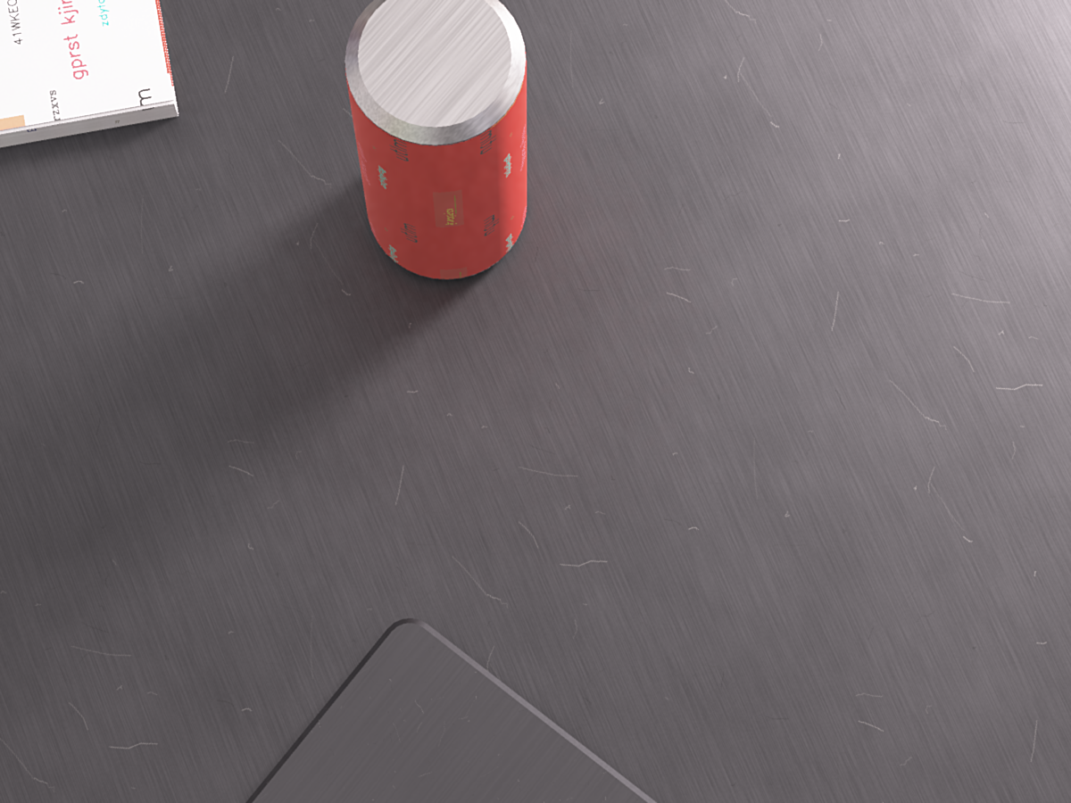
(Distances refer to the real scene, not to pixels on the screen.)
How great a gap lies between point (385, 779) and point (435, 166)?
7.70 inches

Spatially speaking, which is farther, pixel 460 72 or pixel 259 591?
pixel 259 591

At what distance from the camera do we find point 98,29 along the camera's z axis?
1.028 metres

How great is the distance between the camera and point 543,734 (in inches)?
37.95

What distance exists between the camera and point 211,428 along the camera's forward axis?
1.004 meters

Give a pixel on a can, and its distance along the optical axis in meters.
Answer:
(440, 131), 0.890 meters

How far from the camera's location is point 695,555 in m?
0.992

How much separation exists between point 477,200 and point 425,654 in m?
0.145

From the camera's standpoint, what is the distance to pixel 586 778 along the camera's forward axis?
96.0 centimetres

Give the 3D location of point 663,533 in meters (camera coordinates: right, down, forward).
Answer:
(0.042, 0.043, 0.994)

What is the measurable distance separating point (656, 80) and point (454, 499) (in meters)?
0.161

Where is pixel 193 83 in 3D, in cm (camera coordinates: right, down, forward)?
(-11.6, -10.8, 103.7)

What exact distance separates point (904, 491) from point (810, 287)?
75 mm

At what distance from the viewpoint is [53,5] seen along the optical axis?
40.58 inches

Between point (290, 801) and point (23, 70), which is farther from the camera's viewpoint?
point (23, 70)

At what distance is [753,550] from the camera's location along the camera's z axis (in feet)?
3.256

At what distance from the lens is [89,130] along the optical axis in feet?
3.383

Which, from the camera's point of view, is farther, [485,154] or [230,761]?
[230,761]
